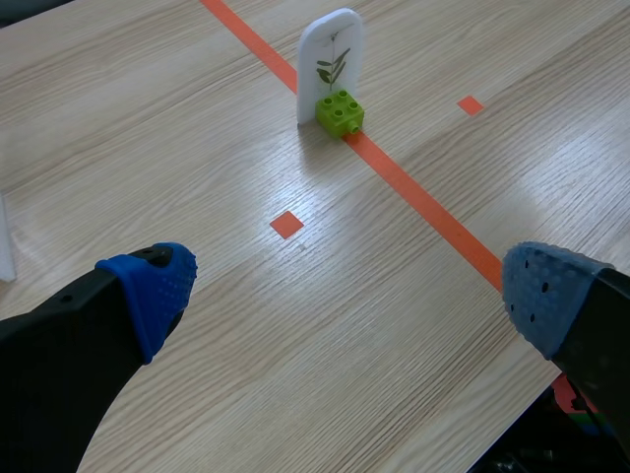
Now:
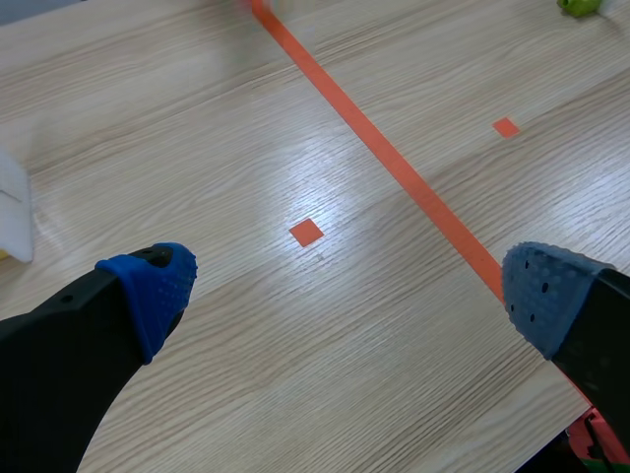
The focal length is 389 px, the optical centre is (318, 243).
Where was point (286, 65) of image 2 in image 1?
[252, 62]
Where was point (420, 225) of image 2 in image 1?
[397, 207]
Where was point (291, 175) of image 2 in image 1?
[267, 170]
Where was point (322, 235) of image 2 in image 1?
[302, 225]
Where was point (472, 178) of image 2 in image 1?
[442, 157]
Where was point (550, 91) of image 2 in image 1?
[510, 66]
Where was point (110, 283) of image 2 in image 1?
on the gripper
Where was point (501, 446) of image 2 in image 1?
[491, 409]
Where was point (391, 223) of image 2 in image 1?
[368, 207]
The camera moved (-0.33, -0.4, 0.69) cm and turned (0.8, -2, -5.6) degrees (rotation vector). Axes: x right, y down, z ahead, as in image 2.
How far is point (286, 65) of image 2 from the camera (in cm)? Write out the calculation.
Same point in image 1: (252, 62)
Lens distortion: small
Corrected for the turn = (252, 62) rotated by (-0.8, 2, 5.6) degrees = (284, 65)
Parallax in x = 284 − 286 = -2 px, too small to triangulate
Depth by eye ≈ 37.5 cm
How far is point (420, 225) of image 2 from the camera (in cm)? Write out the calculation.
Same point in image 1: (397, 207)
Lens distortion: small
Corrected for the turn = (397, 207) rotated by (-0.8, 2, 5.6) degrees = (414, 221)
Parallax in x = 414 − 420 = -6 px, too small to triangulate
Depth by eye ≈ 30.3 cm
